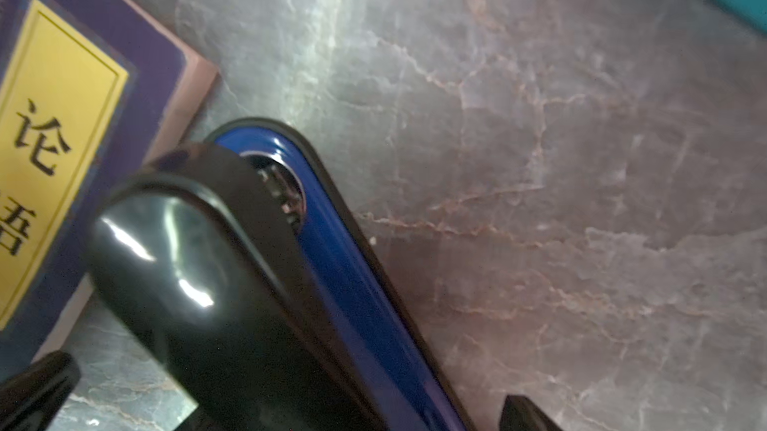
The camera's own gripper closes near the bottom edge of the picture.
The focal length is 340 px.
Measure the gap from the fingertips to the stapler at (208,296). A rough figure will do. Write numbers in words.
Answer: six centimetres
